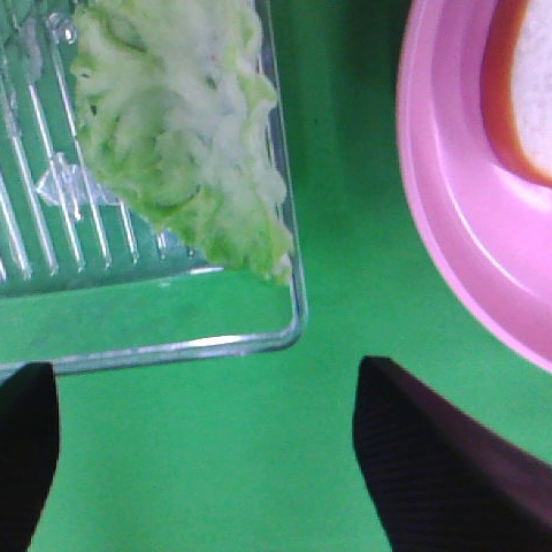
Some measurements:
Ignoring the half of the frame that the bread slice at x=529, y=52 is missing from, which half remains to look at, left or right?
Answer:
right
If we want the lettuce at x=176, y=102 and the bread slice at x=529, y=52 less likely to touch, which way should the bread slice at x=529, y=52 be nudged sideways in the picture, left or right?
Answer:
right
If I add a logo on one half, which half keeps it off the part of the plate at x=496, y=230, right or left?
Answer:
left
